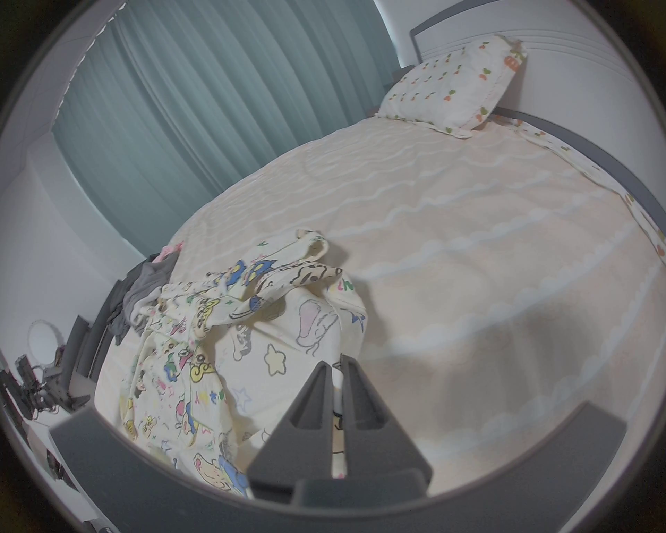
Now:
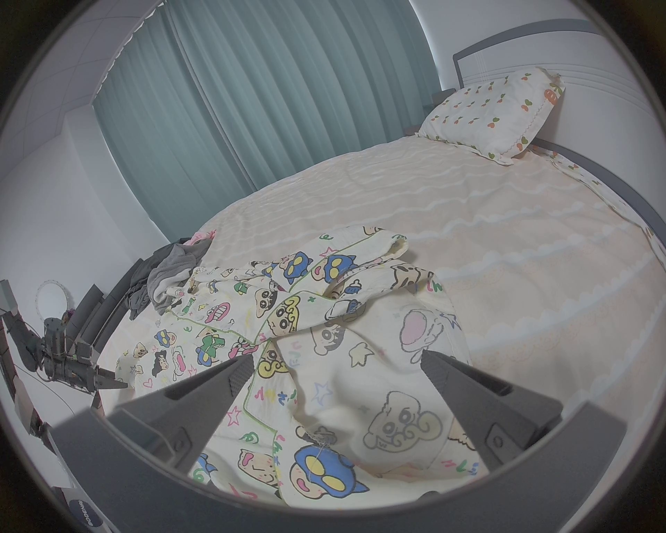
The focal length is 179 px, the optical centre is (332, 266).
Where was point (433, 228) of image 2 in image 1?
[375, 218]
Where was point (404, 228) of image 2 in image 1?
[346, 222]
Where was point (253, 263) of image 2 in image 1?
[207, 275]
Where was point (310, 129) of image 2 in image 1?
[269, 122]
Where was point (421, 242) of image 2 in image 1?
[361, 236]
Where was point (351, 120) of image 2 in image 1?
[311, 109]
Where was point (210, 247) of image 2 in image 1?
[178, 261]
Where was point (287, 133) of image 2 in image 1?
[246, 129]
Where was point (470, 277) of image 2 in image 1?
[406, 272]
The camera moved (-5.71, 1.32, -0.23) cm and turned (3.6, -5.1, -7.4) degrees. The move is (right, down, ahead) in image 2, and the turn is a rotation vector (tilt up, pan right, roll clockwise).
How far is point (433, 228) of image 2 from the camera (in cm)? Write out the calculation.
Same point in image 1: (375, 218)
Lens distortion: too large to triangulate
Depth ≈ 22.6 cm
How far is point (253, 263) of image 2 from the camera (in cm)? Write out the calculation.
Same point in image 1: (207, 275)
Lens distortion: too large to triangulate
Depth ≈ 29.0 cm
